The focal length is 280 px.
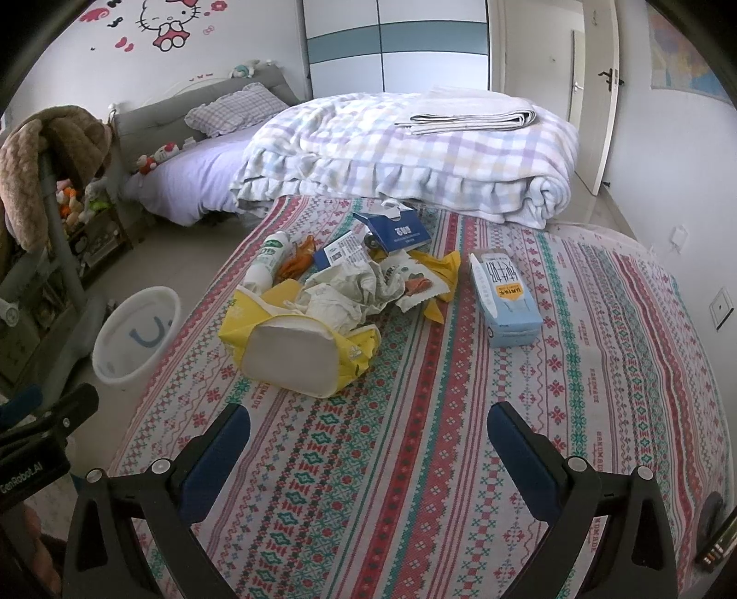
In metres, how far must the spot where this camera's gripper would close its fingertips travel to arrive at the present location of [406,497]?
0.098

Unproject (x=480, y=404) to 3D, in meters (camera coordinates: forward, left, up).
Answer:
(0.216, -0.090, -0.067)

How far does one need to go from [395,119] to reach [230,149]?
564mm

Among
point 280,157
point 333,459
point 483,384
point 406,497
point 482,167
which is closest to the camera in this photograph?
point 406,497

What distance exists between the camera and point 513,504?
0.157 meters

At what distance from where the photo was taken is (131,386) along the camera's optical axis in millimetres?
264

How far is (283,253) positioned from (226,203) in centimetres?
56.8

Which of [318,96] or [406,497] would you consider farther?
[318,96]

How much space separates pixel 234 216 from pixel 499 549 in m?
1.370

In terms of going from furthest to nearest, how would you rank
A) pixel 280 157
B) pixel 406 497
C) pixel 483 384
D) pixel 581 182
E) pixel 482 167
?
pixel 581 182 > pixel 280 157 > pixel 482 167 > pixel 483 384 > pixel 406 497

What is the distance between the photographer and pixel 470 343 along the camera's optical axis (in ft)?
0.845

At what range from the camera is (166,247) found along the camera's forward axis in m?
1.094

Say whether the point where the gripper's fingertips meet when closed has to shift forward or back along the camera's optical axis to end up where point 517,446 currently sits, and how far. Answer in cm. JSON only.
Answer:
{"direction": "back", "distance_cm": 4.8}

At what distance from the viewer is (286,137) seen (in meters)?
0.458

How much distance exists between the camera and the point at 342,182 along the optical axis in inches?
16.51

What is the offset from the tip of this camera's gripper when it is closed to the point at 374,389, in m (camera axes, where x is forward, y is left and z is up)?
(0.104, -0.002, -0.018)

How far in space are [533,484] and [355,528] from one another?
0.465 ft

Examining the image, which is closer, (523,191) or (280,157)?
(523,191)

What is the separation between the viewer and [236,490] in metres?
0.174

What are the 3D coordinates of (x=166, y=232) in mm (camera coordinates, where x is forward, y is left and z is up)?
(1218, 1135, 508)

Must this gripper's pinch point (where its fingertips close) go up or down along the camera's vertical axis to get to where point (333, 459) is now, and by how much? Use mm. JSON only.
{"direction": "down", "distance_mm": 65}

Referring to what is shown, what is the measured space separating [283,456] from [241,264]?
280mm

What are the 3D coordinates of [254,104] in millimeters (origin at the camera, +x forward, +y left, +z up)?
(1295, 745, 1397)

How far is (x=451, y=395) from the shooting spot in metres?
0.224

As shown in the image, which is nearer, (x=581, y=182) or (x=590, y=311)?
(x=590, y=311)

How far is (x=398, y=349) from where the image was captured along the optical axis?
0.259 metres

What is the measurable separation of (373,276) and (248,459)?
7.13 inches
